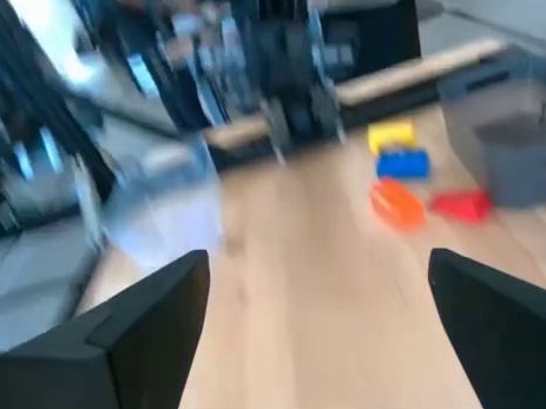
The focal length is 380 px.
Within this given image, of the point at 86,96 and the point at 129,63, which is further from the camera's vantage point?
the point at 129,63

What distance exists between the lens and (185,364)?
8.8 centimetres

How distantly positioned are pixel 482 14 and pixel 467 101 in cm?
348.9

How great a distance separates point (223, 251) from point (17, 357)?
1.517 feet

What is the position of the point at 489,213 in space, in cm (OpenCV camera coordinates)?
(23.4, 1.0, 39.7)

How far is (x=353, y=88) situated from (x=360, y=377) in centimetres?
56.8

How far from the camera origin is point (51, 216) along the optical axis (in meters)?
0.722

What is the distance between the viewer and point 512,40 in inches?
104.58

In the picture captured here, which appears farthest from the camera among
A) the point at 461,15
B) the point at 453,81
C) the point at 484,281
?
the point at 461,15

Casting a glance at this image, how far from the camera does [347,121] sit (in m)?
0.627

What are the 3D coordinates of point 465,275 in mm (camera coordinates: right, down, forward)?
(46, 17, 88)

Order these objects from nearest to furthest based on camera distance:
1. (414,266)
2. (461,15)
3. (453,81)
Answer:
1. (414,266)
2. (453,81)
3. (461,15)

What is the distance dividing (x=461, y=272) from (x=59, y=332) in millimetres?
84

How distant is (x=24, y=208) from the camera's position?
745 mm

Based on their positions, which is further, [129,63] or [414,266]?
[129,63]

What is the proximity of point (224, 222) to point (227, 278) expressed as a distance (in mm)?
113

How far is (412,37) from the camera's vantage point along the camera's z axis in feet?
7.978

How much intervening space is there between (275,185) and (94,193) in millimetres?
309

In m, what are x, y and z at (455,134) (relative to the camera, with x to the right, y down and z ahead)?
(0.234, -0.089, 0.473)

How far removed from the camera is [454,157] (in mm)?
491

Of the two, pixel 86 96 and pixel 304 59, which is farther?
pixel 86 96

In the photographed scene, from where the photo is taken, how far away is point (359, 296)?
0.374 meters

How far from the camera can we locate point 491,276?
0.085 metres
